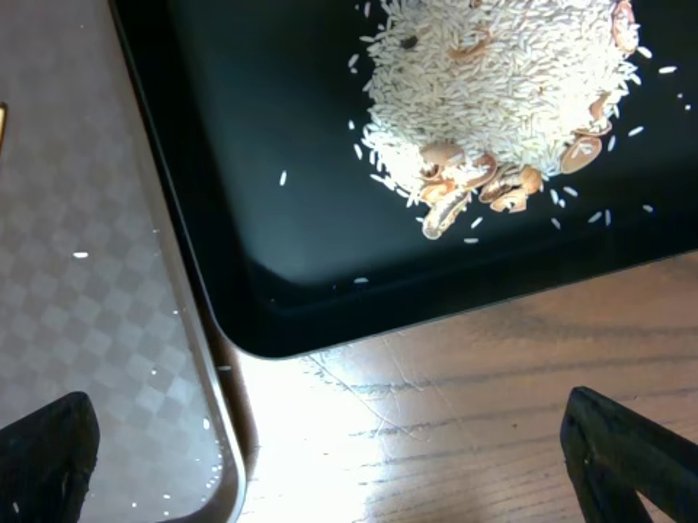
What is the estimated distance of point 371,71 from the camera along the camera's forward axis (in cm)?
21.4

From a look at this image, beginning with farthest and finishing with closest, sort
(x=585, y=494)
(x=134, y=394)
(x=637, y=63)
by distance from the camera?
(x=134, y=394) → (x=637, y=63) → (x=585, y=494)

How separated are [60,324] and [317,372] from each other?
0.134m

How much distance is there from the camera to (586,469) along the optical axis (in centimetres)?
9.0

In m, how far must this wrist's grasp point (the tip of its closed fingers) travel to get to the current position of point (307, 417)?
0.154

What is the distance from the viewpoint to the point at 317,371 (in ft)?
0.779

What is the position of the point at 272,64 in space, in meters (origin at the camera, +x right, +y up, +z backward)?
(-0.035, 0.090, -0.214)

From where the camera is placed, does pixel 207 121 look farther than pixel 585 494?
Yes

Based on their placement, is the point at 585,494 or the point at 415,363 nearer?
the point at 585,494

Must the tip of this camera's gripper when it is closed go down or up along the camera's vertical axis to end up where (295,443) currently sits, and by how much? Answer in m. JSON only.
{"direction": "down", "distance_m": 0.060}

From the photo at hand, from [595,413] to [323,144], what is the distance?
16.5cm

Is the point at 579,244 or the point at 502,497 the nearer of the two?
the point at 579,244

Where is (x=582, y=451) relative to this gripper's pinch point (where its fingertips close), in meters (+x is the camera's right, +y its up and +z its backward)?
(0.050, -0.001, 0.003)

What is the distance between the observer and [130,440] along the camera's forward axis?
241 millimetres

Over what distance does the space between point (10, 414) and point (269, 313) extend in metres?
0.153

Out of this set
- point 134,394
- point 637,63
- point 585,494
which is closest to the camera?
point 585,494

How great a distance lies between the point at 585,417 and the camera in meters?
0.090

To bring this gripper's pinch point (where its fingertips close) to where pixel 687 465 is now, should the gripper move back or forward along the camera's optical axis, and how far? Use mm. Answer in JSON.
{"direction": "back", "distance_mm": 28}

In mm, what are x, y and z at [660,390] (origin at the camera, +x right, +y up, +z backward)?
(152, -63, -239)

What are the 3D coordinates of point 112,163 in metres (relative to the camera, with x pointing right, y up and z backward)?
(-0.114, 0.047, -0.219)

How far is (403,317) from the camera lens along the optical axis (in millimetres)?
203

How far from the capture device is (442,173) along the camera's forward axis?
0.218 meters

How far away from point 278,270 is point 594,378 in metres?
0.163

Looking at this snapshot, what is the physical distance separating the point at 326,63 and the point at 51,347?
0.649 ft

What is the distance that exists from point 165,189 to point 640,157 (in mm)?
219

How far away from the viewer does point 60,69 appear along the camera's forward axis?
213 mm

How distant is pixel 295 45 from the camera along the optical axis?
0.213m
